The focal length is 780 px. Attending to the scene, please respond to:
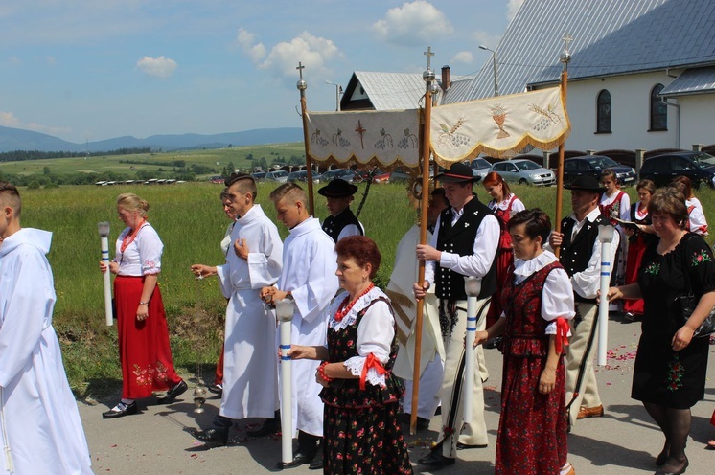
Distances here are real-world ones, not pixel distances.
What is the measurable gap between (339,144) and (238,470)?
286cm

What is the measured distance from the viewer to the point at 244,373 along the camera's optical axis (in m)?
6.10

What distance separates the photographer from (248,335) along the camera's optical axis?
612 centimetres

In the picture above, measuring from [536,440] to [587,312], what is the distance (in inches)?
66.8

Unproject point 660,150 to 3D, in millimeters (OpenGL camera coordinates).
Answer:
(14359, 4106, -36878)

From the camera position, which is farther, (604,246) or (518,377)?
(604,246)

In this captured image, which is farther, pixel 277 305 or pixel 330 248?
pixel 330 248

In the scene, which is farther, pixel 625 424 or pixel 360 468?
pixel 625 424

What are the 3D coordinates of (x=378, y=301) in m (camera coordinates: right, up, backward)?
(0.11, -0.33, -4.03)

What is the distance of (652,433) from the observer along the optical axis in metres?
5.96

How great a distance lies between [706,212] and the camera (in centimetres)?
1869

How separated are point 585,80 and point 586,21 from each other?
15.2ft

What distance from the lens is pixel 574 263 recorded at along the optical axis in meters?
6.04

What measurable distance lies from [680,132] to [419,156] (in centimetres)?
3469

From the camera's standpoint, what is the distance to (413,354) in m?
6.28

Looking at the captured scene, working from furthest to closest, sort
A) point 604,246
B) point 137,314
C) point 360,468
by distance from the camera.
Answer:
1. point 137,314
2. point 604,246
3. point 360,468

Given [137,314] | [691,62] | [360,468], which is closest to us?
[360,468]

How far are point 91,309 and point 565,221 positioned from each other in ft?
18.6

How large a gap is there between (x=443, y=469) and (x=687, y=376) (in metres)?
1.71

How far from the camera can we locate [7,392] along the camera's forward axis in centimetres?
433

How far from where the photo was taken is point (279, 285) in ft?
19.2

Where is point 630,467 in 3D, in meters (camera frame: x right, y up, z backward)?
(1.86, -1.57, -5.32)

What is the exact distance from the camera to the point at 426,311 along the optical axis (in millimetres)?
6039
